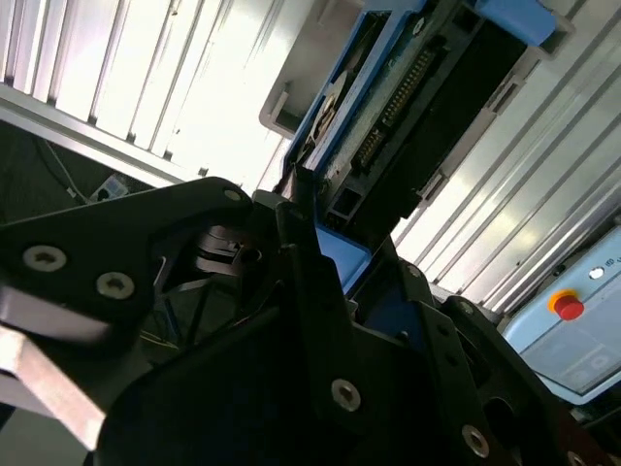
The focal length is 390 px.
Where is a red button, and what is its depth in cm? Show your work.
Pixel: (568, 306)
Edge pixels: (559, 298), (577, 317)
Apparent size = sqrt((577 - 559)**2 + (317 - 298)**2) = 26 px
Actual size ~ 2.9 cm
Distance from the camera = focal length * actual size / apparent size = 390 * 2.9 / 26 = 43.5 cm
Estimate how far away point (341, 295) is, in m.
0.090
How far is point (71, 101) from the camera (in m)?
0.378
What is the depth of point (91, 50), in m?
0.356
